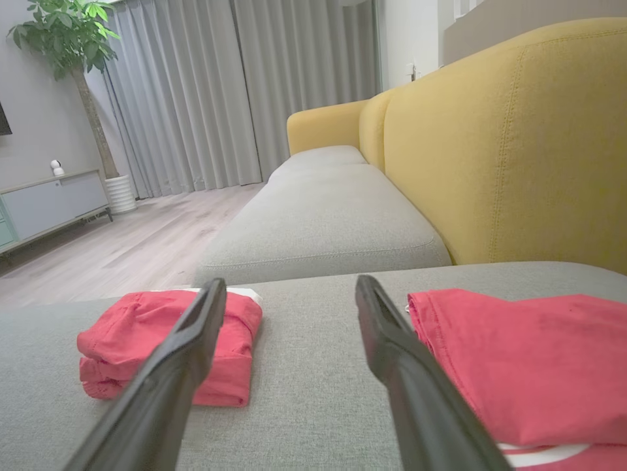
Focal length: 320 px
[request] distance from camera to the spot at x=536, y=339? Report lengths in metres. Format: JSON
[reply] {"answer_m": 0.25}
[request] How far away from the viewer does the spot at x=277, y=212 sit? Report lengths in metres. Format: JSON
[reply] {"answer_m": 0.90}
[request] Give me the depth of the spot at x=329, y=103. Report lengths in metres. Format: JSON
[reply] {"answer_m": 3.62}
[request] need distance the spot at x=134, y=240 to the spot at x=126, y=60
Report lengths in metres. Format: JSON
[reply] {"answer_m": 2.49}
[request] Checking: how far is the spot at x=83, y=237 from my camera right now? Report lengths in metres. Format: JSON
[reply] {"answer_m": 2.46}
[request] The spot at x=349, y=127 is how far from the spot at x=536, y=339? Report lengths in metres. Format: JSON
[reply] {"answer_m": 2.70}
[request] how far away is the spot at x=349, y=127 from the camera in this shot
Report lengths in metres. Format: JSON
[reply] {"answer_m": 2.77}
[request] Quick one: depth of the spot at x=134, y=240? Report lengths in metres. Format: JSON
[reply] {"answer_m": 2.18}
